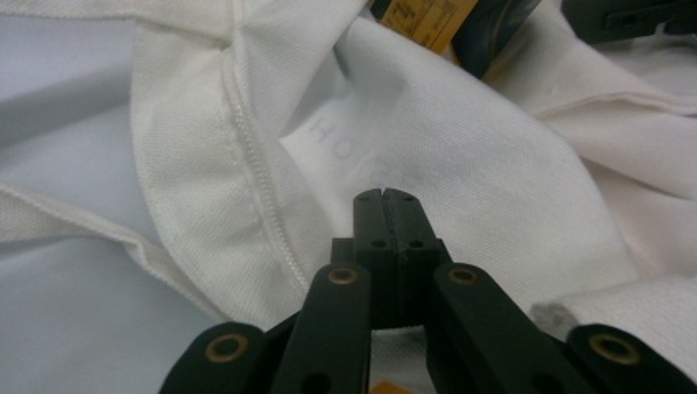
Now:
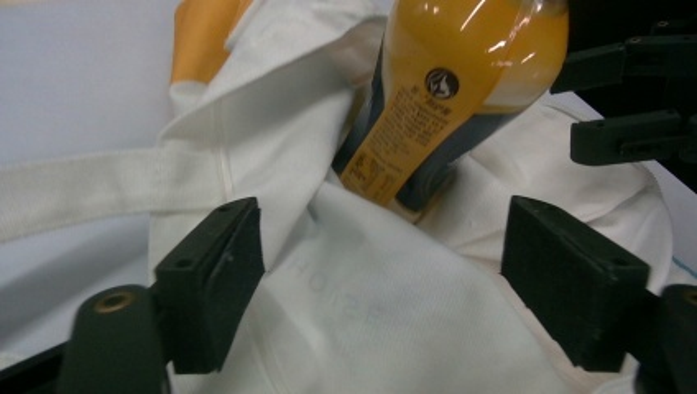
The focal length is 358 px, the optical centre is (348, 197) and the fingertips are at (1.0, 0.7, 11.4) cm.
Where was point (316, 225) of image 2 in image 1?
[346, 82]
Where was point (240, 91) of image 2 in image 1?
out of view
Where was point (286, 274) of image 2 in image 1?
[307, 138]
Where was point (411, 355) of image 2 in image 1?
[454, 233]
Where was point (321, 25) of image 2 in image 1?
out of view
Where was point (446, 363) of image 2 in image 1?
[498, 244]
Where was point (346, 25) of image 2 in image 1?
out of view
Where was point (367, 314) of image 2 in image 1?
[400, 182]
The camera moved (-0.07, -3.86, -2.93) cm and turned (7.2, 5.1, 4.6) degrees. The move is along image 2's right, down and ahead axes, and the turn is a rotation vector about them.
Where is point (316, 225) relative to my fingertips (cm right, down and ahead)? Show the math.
In image 1: (346, 82)
Lens distortion: small
Without the rotation = (346, 82) rotated by (-7.2, -5.1, -4.6) degrees = (307, 131)
Parallax in y = 131 - 225 = -94 px
Pixels from centre = 131 - 197 = -66 px
Depth = (focal length · move down - pixels from centre · move ahead) / parallax = (358 · (-3.86) - (-66) · (-2.93)) / (-94) = (-1381.88 - 193.38) / (-94) = -1575.26 / (-94) = 16.8 cm
Right of the camera = (x - centre x) · depth / focal length = (316 - 348) · 16.8 / 358 = -1.5 cm
Down from the camera = (y - centre y) · depth / focal length = (225 - 197) · 16.8 / 358 = 1.3 cm
Offset = (right, down, depth) - fingertips = (-1.5, 1.3, 16.8) - (1.0, 0.7, 11.4) = (-2.5, 0.6, 5.4) cm
Between the fingers? no
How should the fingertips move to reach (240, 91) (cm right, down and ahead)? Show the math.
In image 1: out of view, so can't triangulate
Depth ≈ 14.7 cm
Right of the camera = (x - centre x) · depth / focal length = (240 - 348) · 14.7 / 358 = -4.4 cm
Down from the camera = (y - centre y) · depth / focal length = (91 - 197) · 14.7 / 358 = -4.4 cm
Offset = (right, down, depth) - fingertips = (-4.4, -4.4, 14.7) - (1.0, 0.7, 11.4) = (-5.4, -5.1, 3.3) cm
Between the fingers? no
